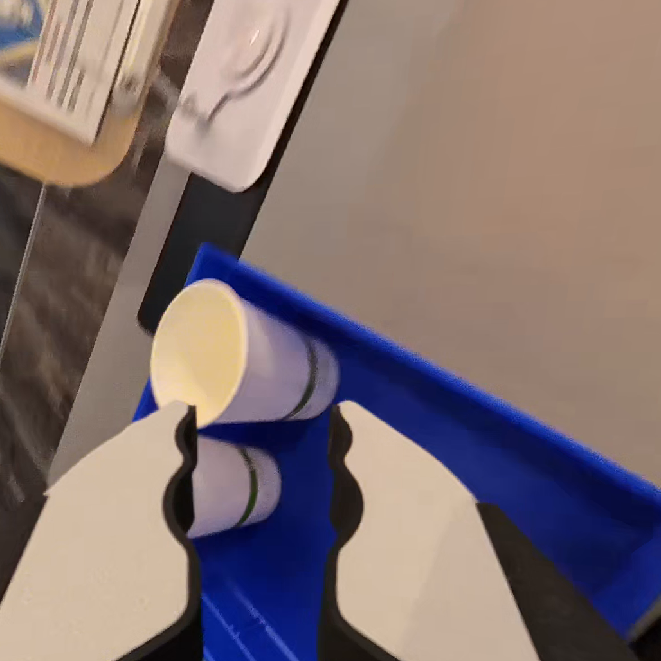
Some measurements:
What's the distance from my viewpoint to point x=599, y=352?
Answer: 29.1 cm
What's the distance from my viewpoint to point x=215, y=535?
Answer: 37.7 cm
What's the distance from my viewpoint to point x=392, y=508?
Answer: 9.0 cm
